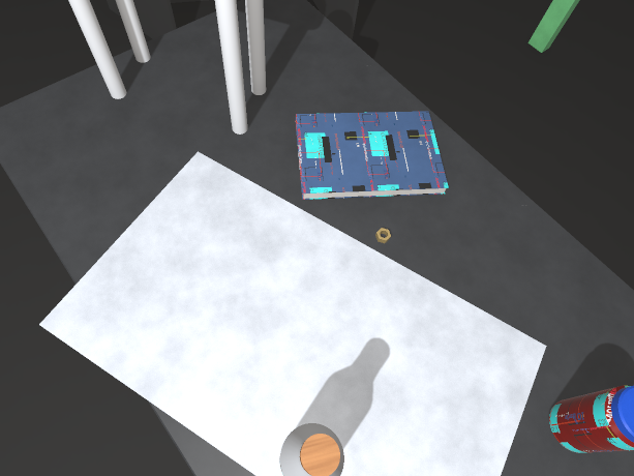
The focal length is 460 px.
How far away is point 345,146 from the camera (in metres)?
0.75

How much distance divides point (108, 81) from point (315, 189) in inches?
15.19

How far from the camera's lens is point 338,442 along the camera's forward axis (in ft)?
1.41

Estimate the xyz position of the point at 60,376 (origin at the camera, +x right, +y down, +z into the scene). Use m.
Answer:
(-0.676, 0.363, 1.206)

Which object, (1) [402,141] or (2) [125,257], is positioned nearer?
(2) [125,257]

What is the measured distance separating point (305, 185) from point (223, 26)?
0.25 meters

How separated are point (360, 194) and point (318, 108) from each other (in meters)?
0.19

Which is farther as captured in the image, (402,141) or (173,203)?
(402,141)

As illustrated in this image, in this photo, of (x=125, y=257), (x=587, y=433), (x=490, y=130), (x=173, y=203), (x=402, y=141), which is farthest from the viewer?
(x=490, y=130)

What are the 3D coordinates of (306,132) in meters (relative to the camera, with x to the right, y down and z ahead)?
(-0.017, -0.173, 0.753)

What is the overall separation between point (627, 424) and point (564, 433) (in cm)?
10.7

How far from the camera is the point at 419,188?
28.35 inches

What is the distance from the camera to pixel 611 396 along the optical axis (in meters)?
0.49

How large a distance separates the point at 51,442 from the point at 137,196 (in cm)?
81.6

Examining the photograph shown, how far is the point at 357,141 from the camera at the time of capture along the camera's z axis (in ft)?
2.47

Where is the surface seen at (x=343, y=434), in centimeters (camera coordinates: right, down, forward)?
(3.3, 24.2, 56.9)

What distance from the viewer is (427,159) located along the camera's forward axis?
74.7cm

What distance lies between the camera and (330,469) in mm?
343

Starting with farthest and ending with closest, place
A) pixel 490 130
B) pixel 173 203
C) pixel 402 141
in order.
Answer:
pixel 490 130, pixel 402 141, pixel 173 203

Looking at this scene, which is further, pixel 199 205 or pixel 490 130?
pixel 490 130

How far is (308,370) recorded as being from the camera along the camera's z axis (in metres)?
0.60

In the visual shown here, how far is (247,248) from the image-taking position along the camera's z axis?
2.200ft

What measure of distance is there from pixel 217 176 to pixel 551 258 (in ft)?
1.74
